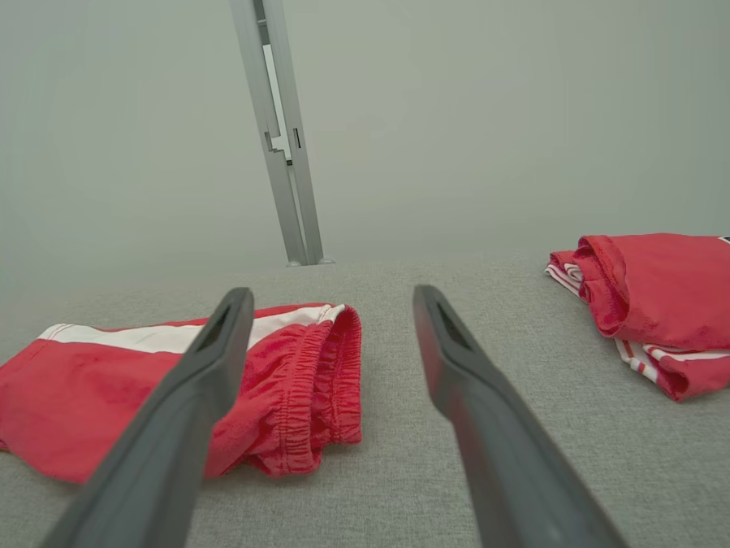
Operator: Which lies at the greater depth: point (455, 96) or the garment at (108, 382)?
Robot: point (455, 96)
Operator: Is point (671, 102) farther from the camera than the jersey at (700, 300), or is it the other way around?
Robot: point (671, 102)
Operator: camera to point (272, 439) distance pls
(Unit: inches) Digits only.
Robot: 8.4
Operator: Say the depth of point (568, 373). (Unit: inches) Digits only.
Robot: 11.7
